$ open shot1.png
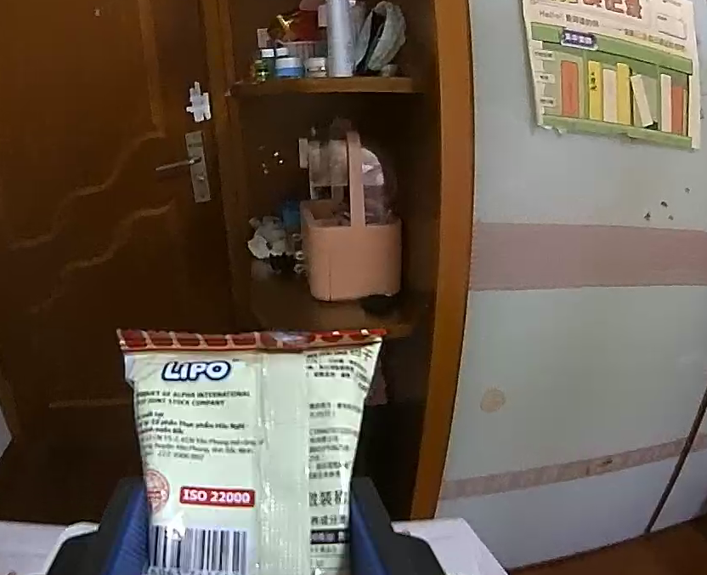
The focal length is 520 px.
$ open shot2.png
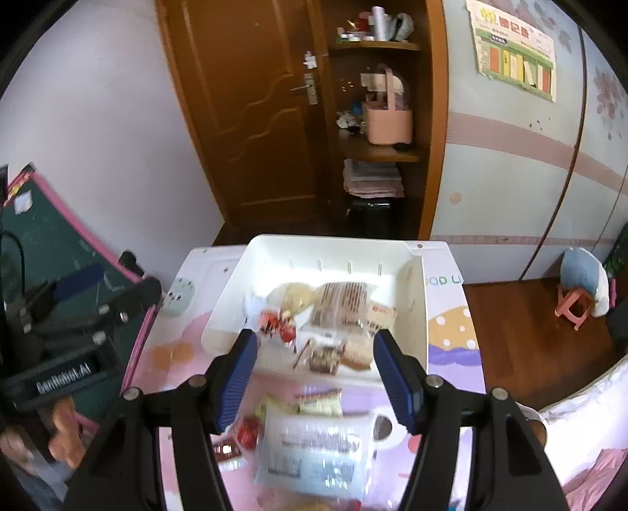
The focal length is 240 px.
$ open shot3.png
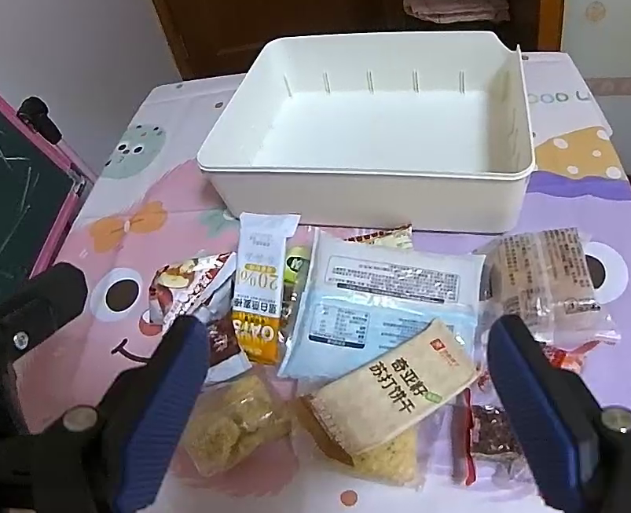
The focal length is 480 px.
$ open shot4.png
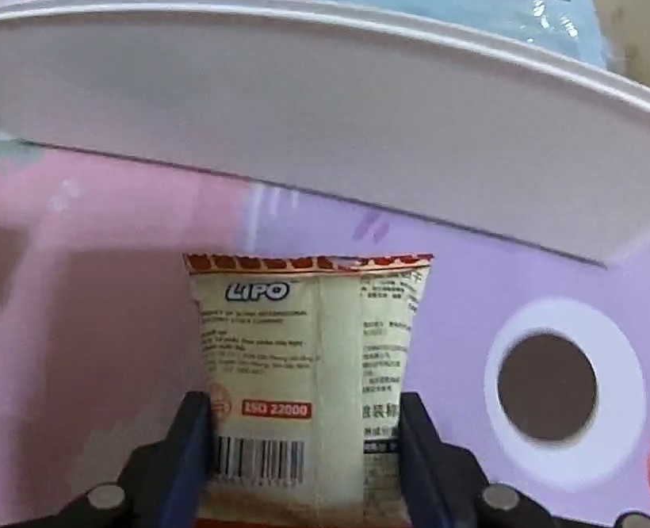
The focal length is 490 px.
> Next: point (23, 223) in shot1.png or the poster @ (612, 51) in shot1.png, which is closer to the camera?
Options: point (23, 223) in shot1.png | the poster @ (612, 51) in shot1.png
the poster @ (612, 51) in shot1.png
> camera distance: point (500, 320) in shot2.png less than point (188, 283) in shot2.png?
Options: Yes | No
No
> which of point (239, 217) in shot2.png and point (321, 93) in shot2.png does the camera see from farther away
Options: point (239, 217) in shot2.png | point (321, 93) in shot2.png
point (239, 217) in shot2.png
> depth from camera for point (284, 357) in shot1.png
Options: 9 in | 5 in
5 in
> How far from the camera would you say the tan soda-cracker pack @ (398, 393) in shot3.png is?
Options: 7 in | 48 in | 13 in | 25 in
13 in
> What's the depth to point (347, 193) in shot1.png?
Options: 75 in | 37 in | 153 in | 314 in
37 in
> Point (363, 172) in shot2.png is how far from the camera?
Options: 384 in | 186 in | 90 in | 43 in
43 in
